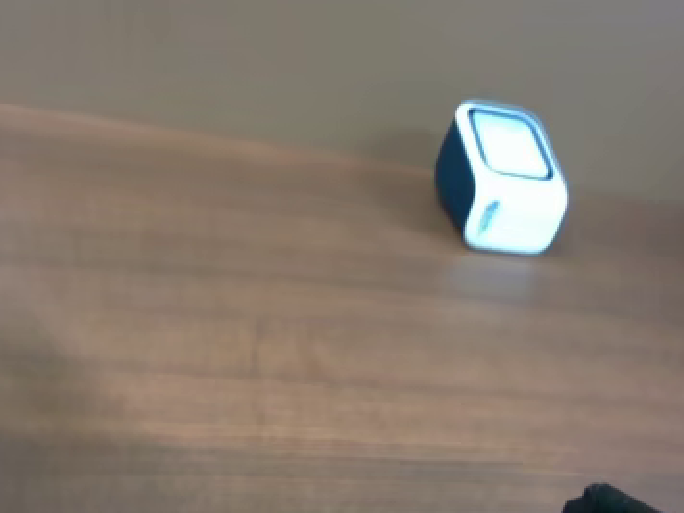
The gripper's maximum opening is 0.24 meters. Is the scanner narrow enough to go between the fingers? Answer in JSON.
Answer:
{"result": true}
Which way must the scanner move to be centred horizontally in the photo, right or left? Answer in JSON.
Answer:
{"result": "left"}
